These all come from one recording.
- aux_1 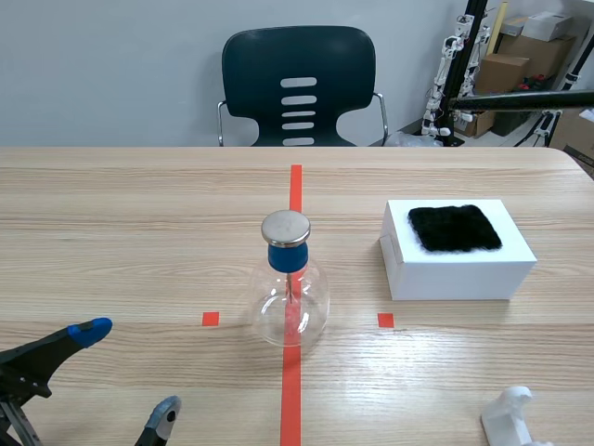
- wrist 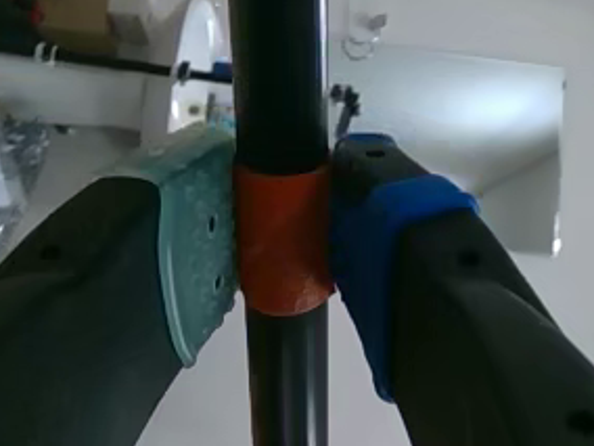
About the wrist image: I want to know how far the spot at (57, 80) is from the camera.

Approximately 2.22 m

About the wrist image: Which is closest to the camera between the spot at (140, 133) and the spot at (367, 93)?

The spot at (140, 133)

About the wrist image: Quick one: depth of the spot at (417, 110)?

Approximately 2.66 m

